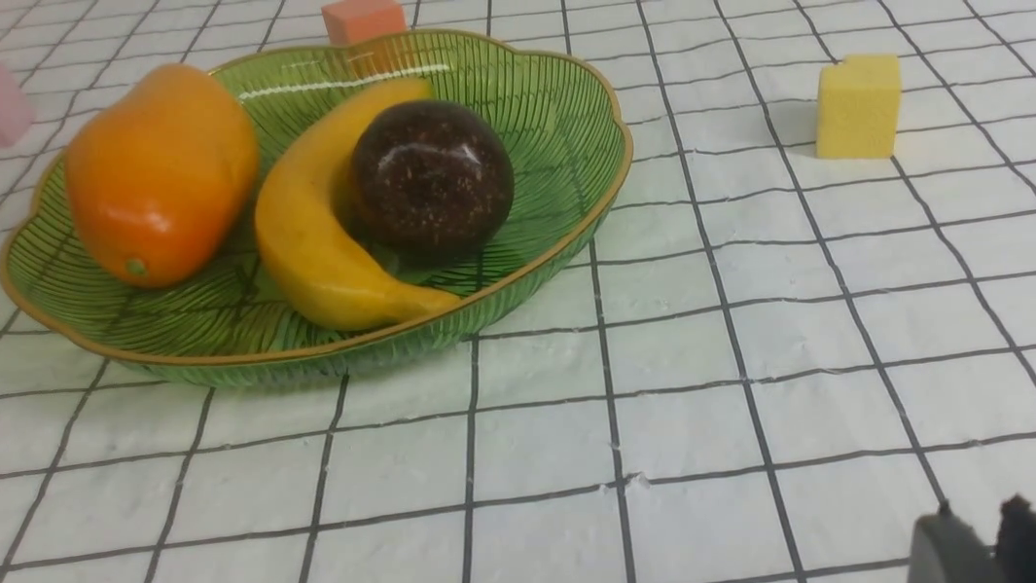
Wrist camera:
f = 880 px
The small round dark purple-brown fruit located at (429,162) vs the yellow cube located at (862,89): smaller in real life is the yellow cube.
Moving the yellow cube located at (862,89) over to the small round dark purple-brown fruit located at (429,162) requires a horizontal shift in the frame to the left.
